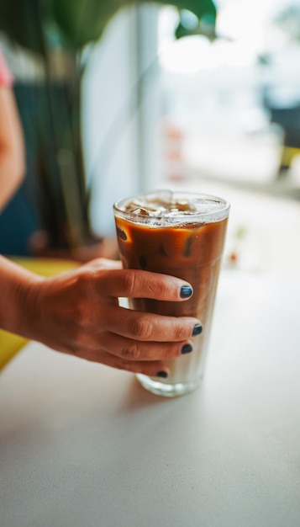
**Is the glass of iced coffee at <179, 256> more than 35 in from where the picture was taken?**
no

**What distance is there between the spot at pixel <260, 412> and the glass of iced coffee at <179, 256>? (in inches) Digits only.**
5.2

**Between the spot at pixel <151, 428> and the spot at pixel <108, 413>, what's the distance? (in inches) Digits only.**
1.4

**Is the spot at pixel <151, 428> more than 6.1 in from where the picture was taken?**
yes

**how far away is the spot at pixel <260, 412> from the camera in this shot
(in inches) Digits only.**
15.4

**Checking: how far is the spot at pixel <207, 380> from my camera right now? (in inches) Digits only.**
16.9

